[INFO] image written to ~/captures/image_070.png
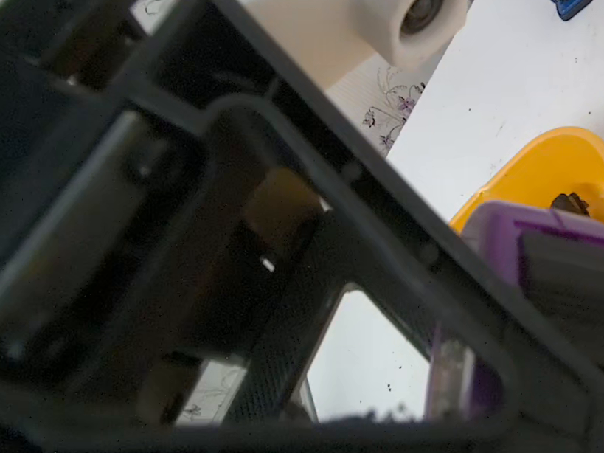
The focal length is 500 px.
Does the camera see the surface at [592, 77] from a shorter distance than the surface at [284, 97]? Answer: no
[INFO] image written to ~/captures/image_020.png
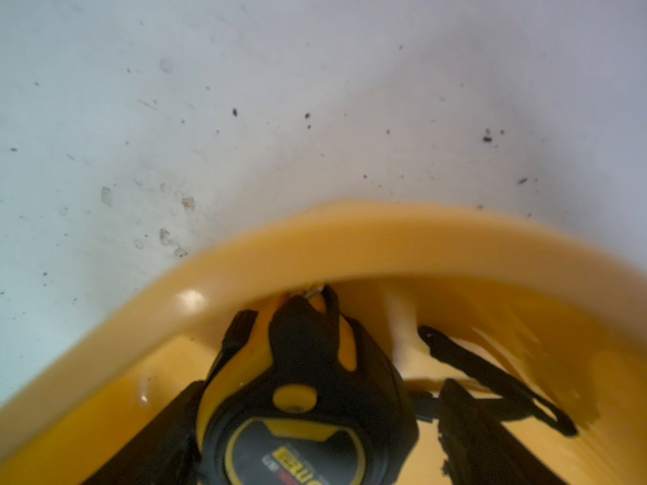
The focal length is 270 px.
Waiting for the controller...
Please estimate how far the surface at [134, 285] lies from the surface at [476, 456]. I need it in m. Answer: 0.12 m
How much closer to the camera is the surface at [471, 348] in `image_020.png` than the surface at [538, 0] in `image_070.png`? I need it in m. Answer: 0.33 m
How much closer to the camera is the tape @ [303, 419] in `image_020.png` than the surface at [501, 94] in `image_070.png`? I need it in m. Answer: 0.36 m
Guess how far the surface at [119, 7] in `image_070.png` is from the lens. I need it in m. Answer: 0.08 m
